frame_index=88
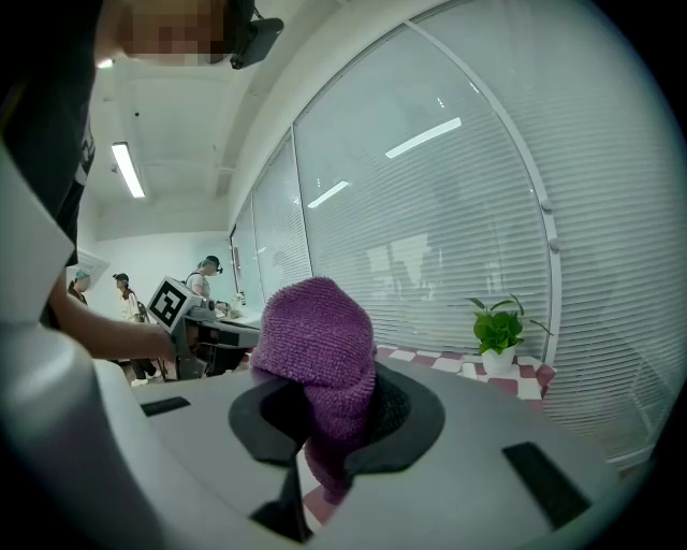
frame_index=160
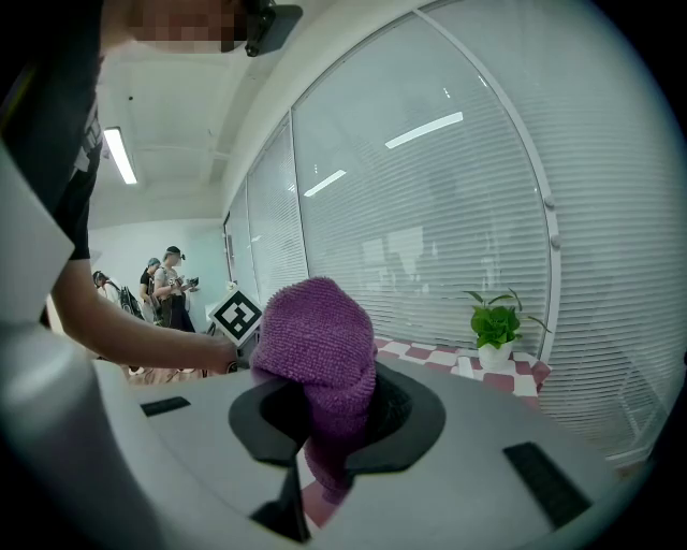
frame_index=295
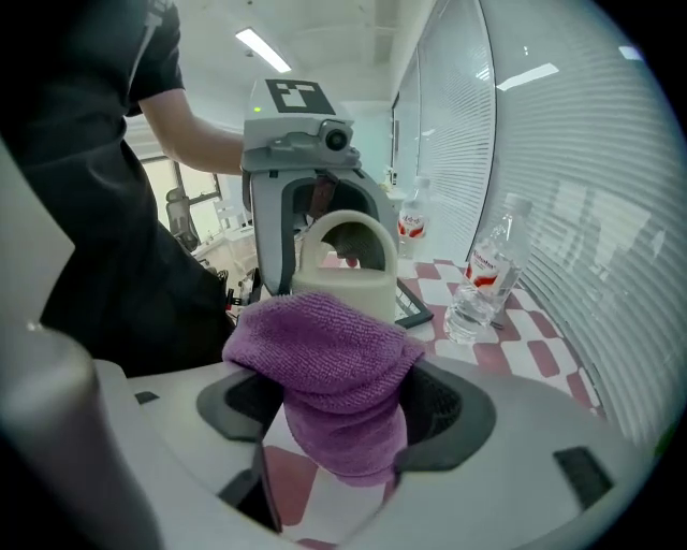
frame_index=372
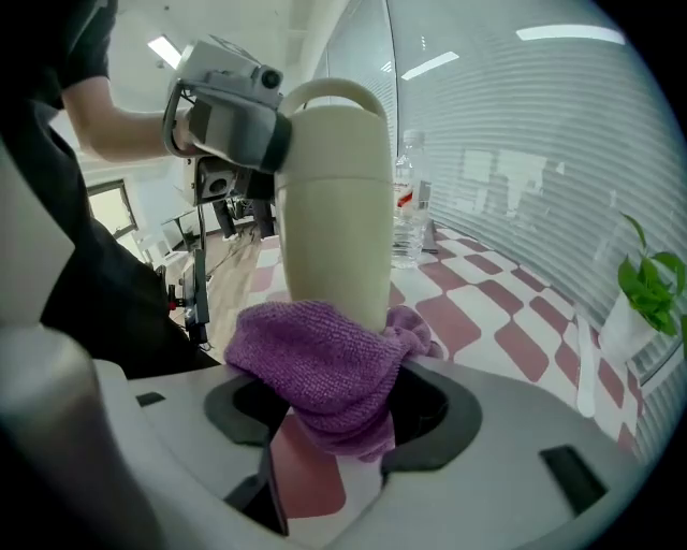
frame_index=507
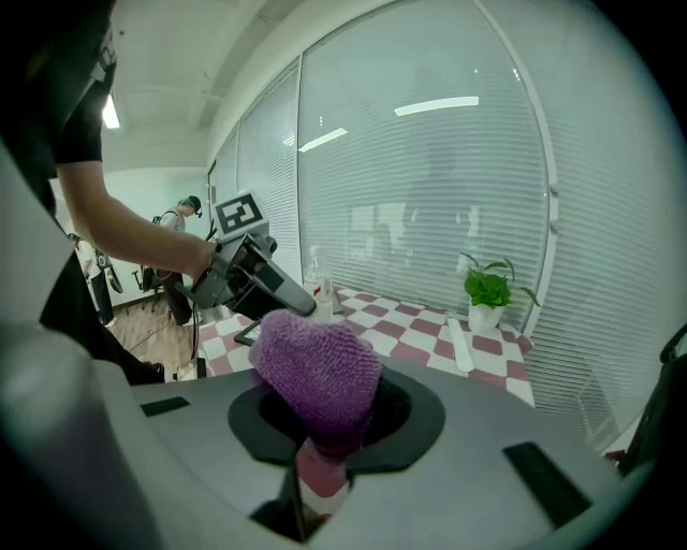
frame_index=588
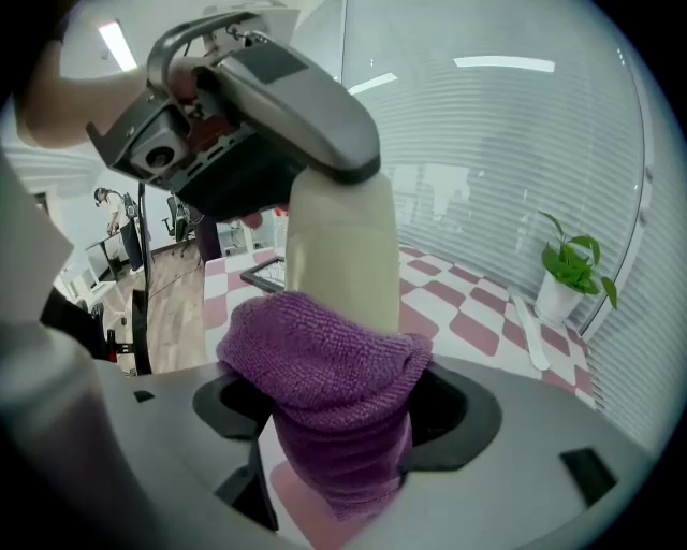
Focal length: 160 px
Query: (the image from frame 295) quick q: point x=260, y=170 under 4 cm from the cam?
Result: no
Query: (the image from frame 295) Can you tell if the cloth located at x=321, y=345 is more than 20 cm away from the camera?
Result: no
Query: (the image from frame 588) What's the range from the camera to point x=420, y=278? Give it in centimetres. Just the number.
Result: 34.9
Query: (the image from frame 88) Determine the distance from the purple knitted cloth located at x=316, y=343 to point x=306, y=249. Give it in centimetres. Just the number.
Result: 101.4
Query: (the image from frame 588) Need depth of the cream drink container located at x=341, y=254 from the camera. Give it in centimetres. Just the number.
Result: 6.5
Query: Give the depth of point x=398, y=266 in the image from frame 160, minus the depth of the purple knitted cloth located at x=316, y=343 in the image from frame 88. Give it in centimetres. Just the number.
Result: 55.3
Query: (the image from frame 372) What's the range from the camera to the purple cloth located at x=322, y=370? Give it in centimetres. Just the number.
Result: 6.6
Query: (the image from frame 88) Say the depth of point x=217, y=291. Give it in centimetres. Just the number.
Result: 271.8
